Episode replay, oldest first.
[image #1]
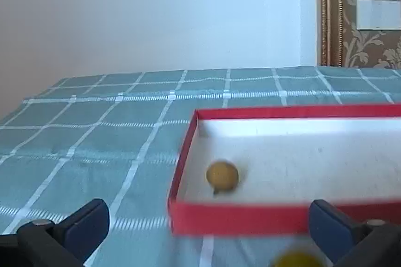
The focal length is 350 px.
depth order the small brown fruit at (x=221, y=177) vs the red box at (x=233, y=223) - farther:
The small brown fruit
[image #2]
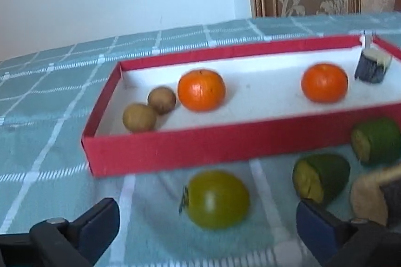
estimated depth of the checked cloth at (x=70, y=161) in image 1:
38.1 centimeters
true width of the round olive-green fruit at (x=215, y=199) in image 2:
3.5 centimeters
